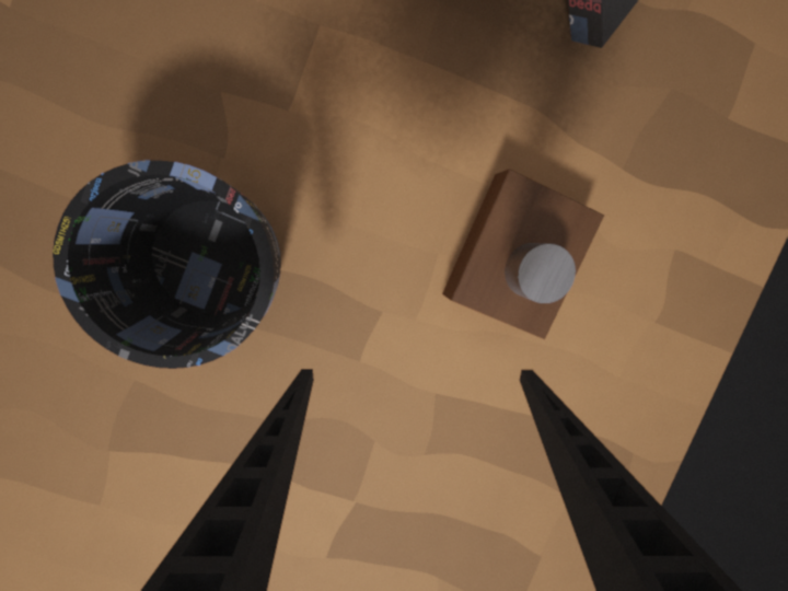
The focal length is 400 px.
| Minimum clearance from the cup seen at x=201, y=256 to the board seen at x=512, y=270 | 8cm |
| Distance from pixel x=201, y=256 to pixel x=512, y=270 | 14cm |
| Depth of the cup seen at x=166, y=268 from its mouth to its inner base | 5cm |
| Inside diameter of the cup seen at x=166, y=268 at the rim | 6cm |
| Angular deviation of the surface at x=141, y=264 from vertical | 10° |
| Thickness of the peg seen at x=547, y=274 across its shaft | 3cm |
